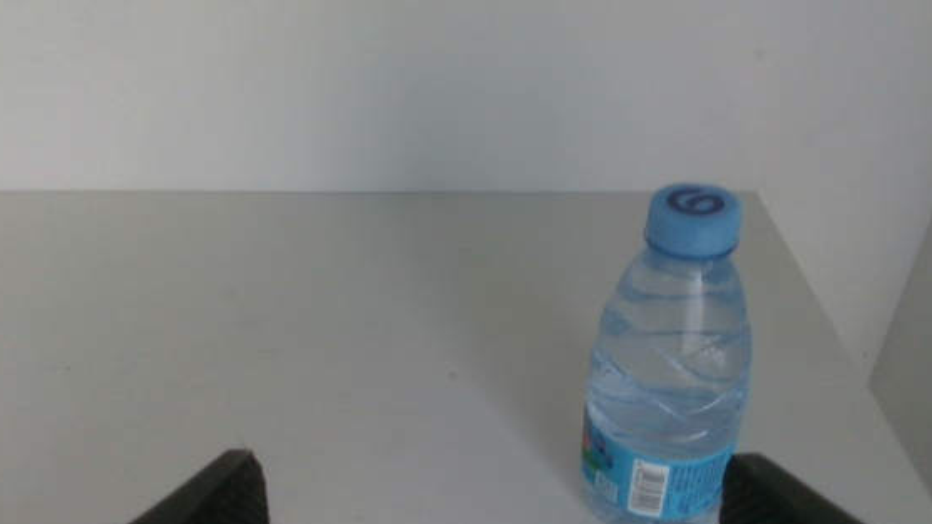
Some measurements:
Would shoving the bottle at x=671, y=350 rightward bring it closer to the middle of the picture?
no

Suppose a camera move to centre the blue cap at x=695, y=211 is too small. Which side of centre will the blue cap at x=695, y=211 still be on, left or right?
right

